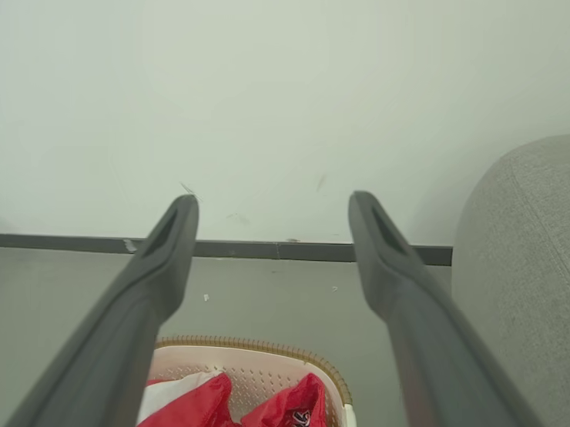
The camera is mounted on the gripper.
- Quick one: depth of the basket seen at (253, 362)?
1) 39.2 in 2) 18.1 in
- 2
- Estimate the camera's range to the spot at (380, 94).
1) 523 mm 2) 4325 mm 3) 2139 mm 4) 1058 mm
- 1
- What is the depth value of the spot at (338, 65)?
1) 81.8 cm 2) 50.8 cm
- 2
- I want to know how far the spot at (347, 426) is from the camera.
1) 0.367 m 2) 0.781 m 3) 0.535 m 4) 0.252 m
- 1
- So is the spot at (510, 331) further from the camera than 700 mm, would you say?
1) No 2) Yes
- 1
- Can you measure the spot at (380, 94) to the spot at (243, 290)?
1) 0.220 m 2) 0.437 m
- 2
